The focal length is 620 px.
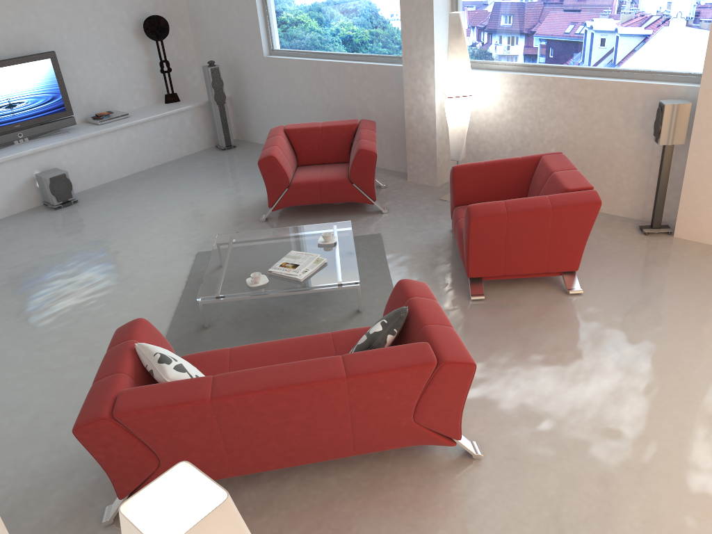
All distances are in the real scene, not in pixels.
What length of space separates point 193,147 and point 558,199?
18.8ft

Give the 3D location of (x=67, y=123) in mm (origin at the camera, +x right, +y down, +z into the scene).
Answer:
(-3522, -1754, 7535)

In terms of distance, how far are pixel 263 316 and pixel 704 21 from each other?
4036 mm

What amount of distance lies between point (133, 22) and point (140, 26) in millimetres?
114

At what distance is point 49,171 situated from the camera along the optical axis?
278 inches

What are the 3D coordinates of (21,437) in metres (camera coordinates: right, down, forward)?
(-1.98, 1.00, 3.64)

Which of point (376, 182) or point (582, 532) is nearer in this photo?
point (582, 532)

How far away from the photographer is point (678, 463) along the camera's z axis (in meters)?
3.06

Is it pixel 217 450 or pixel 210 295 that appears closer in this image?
pixel 217 450

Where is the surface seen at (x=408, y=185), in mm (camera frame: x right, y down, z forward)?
(578, -899, 6787)

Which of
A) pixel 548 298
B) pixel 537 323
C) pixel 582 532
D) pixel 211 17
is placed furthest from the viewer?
pixel 211 17

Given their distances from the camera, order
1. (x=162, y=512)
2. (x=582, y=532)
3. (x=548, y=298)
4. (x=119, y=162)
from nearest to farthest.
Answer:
(x=162, y=512)
(x=582, y=532)
(x=548, y=298)
(x=119, y=162)

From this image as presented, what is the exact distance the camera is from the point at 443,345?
2878 millimetres

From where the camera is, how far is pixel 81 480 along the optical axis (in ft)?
10.8

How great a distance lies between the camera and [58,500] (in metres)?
3.18

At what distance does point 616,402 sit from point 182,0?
7.74 meters

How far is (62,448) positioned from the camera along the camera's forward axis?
3520mm

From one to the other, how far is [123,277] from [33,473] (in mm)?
2278

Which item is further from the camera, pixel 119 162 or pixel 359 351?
pixel 119 162

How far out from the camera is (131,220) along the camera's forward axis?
21.5 feet

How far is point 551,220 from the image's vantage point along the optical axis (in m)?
4.32

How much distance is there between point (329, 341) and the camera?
355cm

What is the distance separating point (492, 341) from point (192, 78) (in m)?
6.68
